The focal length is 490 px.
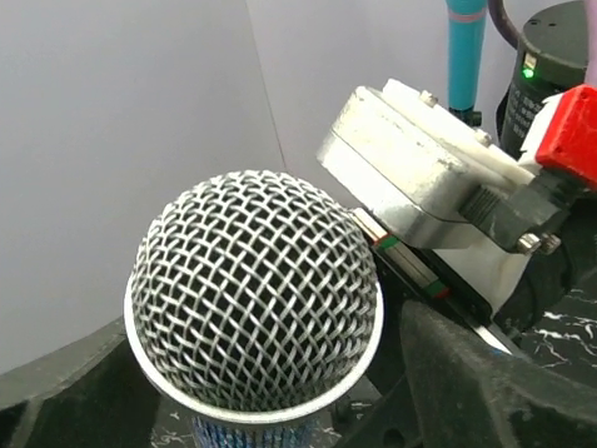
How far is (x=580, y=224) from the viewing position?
20.3 cm

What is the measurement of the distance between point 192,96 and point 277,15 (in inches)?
7.78

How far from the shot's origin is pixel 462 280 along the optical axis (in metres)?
0.16

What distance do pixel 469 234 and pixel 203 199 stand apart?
7.1 centimetres

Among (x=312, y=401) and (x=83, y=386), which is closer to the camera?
(x=83, y=386)

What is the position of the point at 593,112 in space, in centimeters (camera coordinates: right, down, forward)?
(6.8, -2.6, 11.4)

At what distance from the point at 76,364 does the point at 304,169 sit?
975 mm

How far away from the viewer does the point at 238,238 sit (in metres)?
0.10

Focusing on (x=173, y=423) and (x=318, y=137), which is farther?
(x=318, y=137)

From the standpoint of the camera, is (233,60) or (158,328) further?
(233,60)

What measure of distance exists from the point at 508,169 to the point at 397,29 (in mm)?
681

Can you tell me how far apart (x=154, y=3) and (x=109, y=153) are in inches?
8.67

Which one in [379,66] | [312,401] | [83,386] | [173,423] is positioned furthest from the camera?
[379,66]

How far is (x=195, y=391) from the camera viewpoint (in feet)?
0.34

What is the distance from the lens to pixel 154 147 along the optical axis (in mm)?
760

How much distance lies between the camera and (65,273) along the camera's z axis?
0.67 m

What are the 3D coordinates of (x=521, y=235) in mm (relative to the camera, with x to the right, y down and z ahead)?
(55, 3, 121)

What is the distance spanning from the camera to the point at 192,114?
2.666 ft

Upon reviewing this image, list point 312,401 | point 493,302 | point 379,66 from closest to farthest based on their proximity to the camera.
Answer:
point 312,401
point 493,302
point 379,66

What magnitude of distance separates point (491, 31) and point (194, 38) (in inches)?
17.11

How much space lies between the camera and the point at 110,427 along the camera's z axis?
9.8cm

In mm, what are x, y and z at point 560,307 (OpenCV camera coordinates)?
(395, 126, 734)

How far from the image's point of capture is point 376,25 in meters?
0.75
